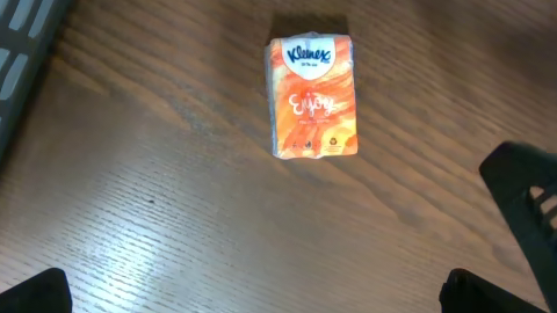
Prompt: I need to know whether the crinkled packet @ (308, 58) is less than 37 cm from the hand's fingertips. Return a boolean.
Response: true

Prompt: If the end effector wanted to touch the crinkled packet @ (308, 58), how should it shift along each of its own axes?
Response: right: 3.4 cm; up: 2.6 cm; forward: 16.4 cm

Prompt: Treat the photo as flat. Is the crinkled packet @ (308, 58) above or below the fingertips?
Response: above

